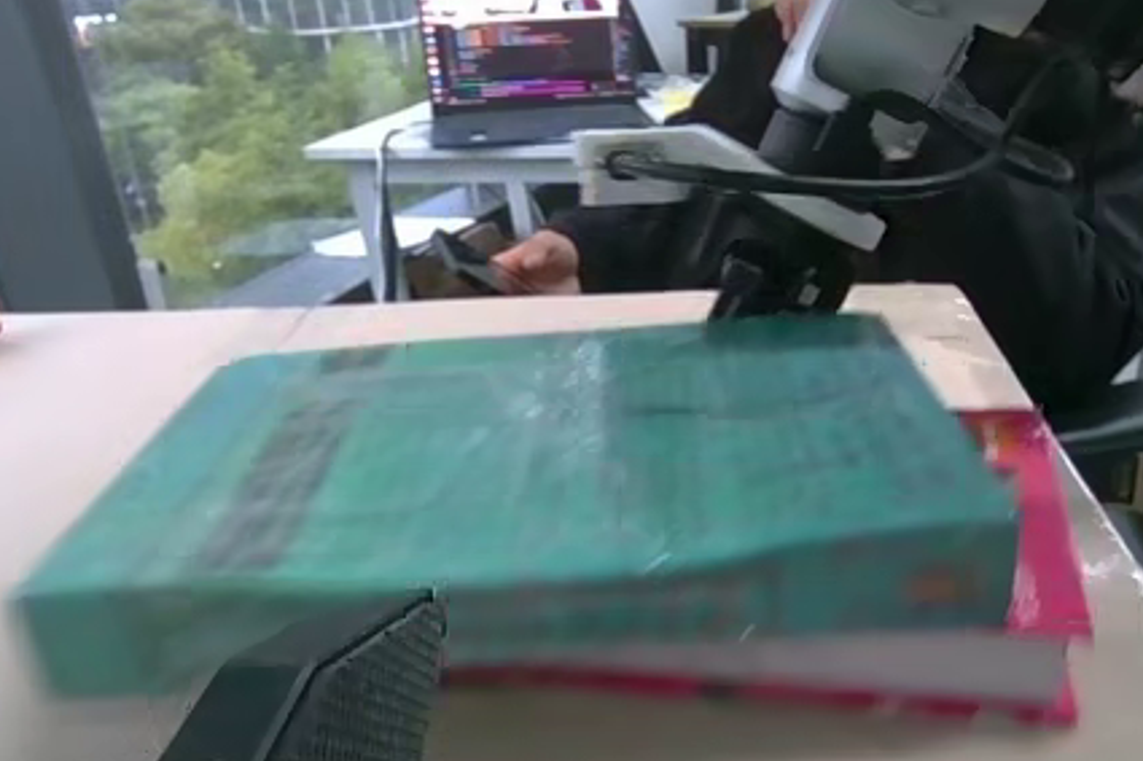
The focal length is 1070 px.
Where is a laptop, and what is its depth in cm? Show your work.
Pixel: (533, 30)
Endpoints: (425, 55), (637, 34)
Size in the image = sqrt((637 - 425)^2 + (55 - 34)^2) = 213 px
Physical size ≈ 25.3 cm
Distance from the camera = focal length * physical size / size in the image = 1070 * 25.3 / 213 = 127.1 cm
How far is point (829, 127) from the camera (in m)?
0.379
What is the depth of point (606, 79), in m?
1.290
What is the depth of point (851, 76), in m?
0.367
